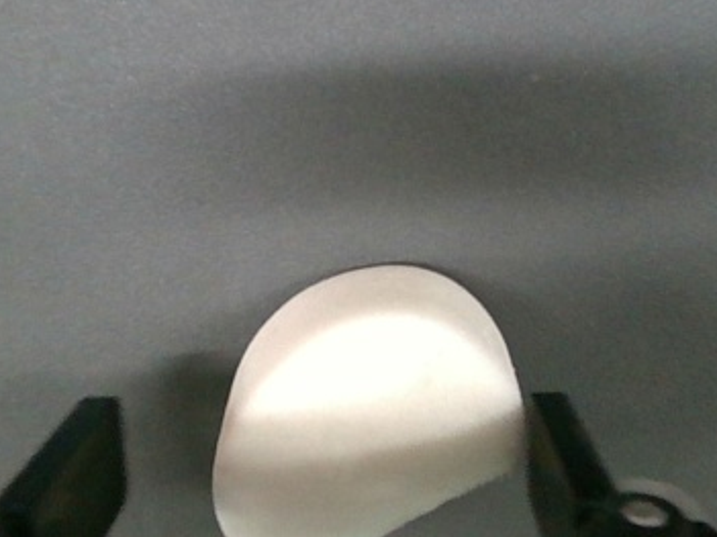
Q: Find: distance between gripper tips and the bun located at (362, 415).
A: That's about 0.031 m.
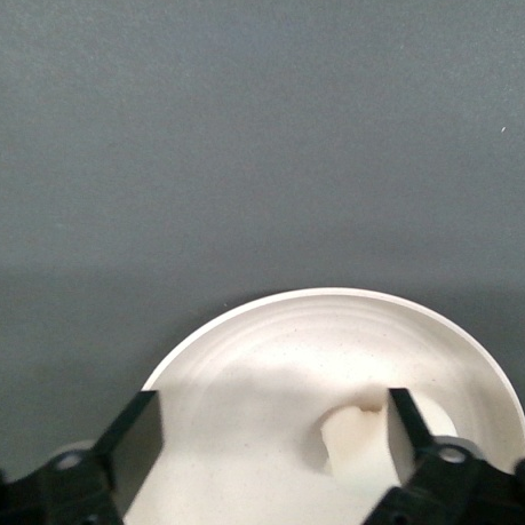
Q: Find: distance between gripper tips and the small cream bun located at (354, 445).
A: That's about 0.064 m.
